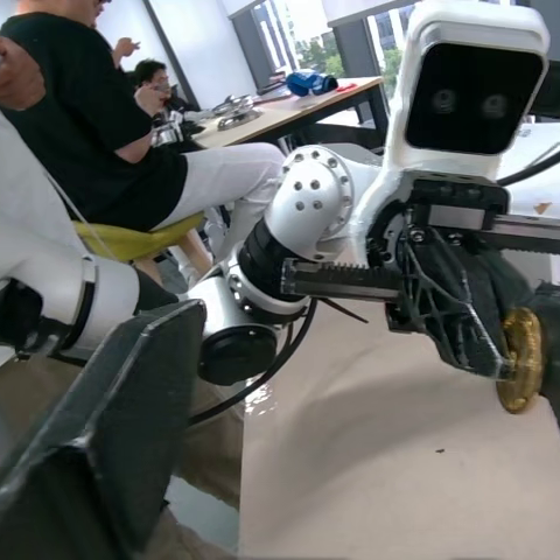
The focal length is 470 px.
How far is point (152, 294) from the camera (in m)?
0.32
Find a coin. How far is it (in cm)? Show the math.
Pixel: (519, 357)
Edge pixels: (516, 414), (528, 308)
Apparent span = sqrt((528 - 516)^2 + (414 - 308)^2) = 107 px
True span ≈ 2.2 cm
Depth = focal length * true span / apparent span = 470 * 2.2 / 107 = 9.7 cm
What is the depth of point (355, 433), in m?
0.37
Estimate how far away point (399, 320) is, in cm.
18.0
